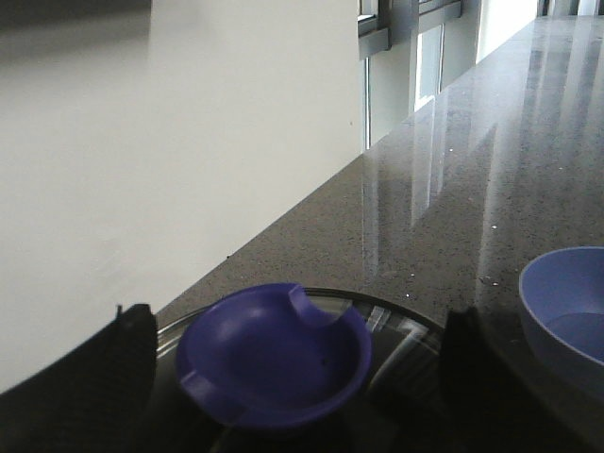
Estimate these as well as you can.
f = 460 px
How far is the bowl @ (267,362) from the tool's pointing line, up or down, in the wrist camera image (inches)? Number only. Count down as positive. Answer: +1.1
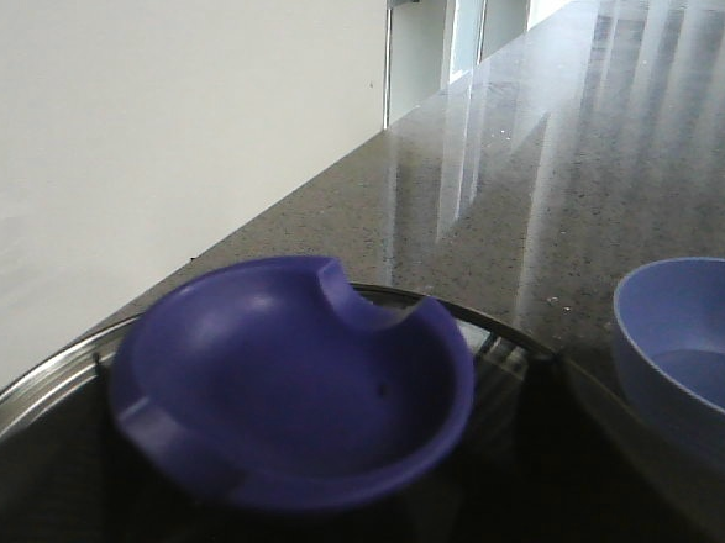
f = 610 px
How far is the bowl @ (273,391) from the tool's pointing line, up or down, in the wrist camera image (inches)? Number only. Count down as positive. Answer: -0.2
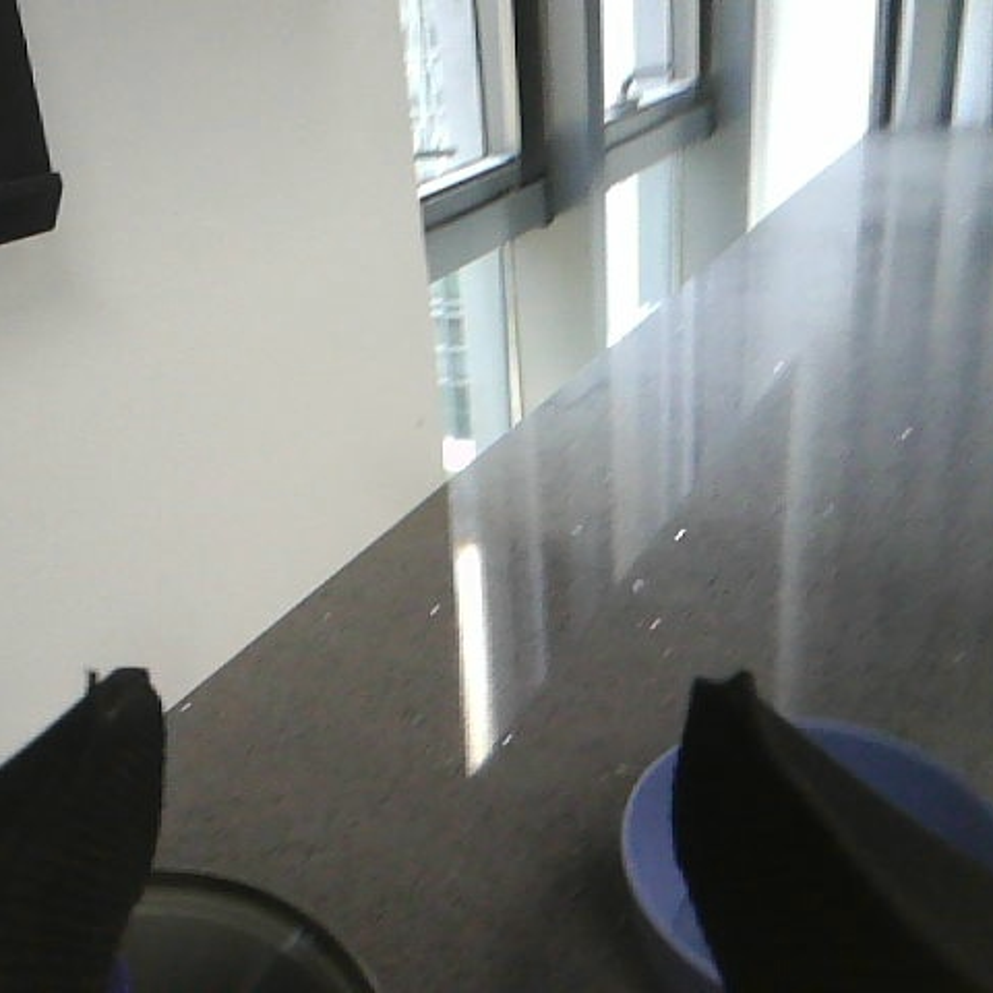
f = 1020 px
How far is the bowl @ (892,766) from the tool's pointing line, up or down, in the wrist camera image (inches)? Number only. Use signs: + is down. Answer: +8.3
